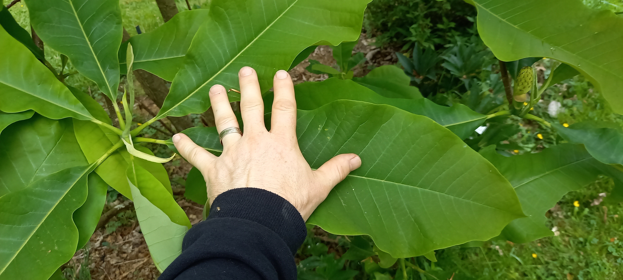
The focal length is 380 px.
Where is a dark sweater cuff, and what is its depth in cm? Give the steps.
Position in the image: (262, 213)
Edge pixels: (216, 197), (306, 230)
Apparent span = sqrt((306 - 216)**2 + (230 - 197)**2) = 96 px
Real span ~ 11.6 cm
Distance = focal length * real span / apparent span = 380 * 11.6 / 96 = 45.9 cm
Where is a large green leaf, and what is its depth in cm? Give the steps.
Position in the image: (404, 180)
Edge pixels: (214, 132), (506, 222)
Apparent span = sqrt((506 - 214)**2 + (222 - 132)**2) = 306 px
Real span ~ 39.2 cm
Distance = focal length * real span / apparent span = 380 * 39.2 / 306 = 48.7 cm
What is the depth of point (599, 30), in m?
0.471
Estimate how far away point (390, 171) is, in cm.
50.3
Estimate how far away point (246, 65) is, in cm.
52.8
